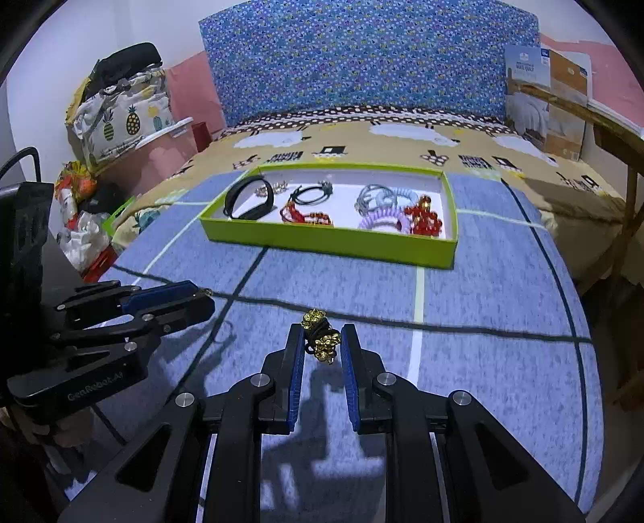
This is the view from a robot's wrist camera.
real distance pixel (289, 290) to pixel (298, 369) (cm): 12
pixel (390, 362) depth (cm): 15
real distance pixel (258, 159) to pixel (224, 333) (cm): 65
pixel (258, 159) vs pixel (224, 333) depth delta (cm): 51
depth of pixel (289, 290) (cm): 21
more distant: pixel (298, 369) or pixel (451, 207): pixel (451, 207)
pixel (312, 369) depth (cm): 16
